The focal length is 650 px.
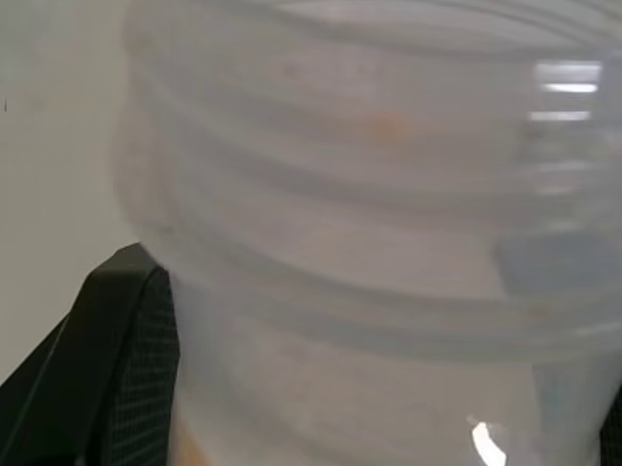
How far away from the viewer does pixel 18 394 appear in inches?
2.48

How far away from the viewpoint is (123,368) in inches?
2.52

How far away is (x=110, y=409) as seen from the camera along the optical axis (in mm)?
61

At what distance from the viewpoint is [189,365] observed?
78 mm

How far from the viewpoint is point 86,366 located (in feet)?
0.211

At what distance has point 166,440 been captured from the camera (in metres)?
0.076

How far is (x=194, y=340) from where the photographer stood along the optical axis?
7.7cm

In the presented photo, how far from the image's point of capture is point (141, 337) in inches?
2.70
